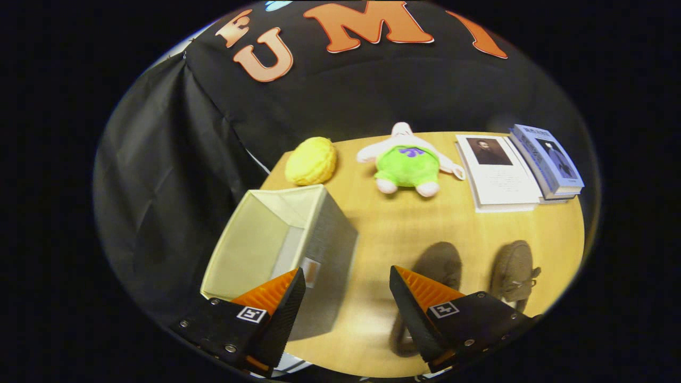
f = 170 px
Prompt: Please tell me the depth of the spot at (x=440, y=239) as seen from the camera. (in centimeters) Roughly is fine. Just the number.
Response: 29

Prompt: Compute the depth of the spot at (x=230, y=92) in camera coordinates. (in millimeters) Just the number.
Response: 548

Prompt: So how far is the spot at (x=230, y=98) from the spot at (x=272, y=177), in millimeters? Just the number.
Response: 553

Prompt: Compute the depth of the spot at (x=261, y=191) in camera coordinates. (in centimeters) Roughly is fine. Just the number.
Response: 29

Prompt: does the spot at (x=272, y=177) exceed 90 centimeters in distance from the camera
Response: No

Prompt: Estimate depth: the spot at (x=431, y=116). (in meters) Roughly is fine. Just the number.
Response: 0.49

